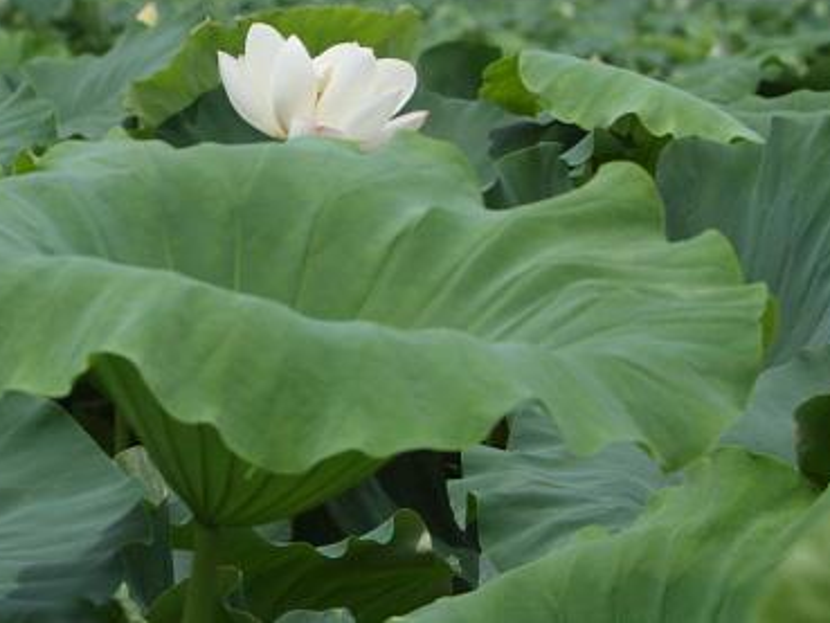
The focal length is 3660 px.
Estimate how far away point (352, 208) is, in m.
2.57
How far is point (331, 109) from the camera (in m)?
2.65
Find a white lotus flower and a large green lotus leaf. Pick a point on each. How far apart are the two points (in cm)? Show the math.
White lotus flower: pixel (318, 91), depth: about 265.1 cm
Large green lotus leaf: pixel (316, 309), depth: about 256.8 cm
Offset in the image plane: about 14.8 cm
Depth offset = 265.1 - 256.8 = 8.3 cm
Straight-line distance = sqrt(offset in the image plane^2 + depth offset^2) = sqrt(14.8^2 + 8.3^2) = 17.0 cm
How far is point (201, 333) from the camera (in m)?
2.54
